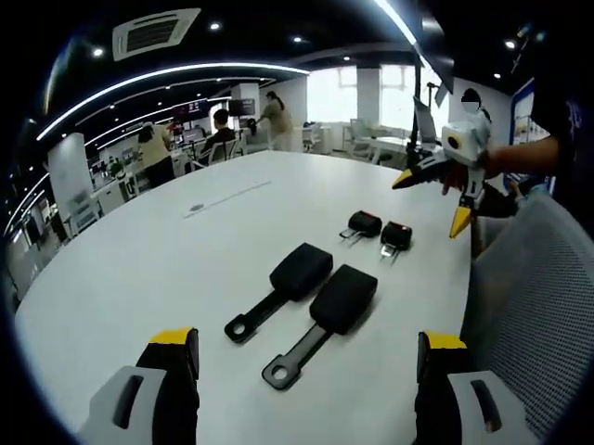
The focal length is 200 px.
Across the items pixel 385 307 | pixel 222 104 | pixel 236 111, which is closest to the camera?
pixel 385 307

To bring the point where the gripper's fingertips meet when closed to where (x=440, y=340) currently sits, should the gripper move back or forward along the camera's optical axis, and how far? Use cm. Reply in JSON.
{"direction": "back", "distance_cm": 4.3}

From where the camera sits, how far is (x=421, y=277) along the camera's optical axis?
0.244 meters

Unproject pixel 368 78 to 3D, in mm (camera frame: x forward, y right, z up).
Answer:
(2919, 1334, 3237)

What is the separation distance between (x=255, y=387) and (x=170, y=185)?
0.848 meters

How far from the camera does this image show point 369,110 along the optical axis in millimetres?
3303

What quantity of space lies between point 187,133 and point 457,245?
4472 mm

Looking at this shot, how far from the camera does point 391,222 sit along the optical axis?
313mm

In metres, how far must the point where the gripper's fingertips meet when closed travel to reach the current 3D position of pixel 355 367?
0.096

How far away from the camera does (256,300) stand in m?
0.233

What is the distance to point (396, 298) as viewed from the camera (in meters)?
0.223

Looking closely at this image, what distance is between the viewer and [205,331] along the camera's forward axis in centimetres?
19.3

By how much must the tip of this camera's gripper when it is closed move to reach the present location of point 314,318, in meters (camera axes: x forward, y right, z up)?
(0.079, 0.007, -0.029)

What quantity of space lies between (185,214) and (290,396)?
474 mm

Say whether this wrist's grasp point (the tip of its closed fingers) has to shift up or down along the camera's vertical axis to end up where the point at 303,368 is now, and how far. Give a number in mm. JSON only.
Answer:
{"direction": "down", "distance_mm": 72}

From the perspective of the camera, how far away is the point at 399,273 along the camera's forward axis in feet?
0.837

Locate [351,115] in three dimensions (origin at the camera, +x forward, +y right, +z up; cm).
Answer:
(363.9, 103.3, 263.1)

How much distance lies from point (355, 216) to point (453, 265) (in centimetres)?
19.8

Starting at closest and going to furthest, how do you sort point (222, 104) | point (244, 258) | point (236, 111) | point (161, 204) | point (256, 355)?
1. point (256, 355)
2. point (244, 258)
3. point (161, 204)
4. point (236, 111)
5. point (222, 104)

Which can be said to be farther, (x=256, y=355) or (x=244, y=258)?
(x=244, y=258)

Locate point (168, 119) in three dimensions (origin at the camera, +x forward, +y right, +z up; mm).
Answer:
(3995, -3997, 3433)

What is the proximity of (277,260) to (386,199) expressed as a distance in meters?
0.317

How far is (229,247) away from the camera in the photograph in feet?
1.068

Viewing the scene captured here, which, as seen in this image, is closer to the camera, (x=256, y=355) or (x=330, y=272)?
(x=256, y=355)

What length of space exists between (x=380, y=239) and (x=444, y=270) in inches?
4.92

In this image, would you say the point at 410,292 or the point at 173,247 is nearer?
the point at 410,292

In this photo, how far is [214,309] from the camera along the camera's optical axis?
0.221 m
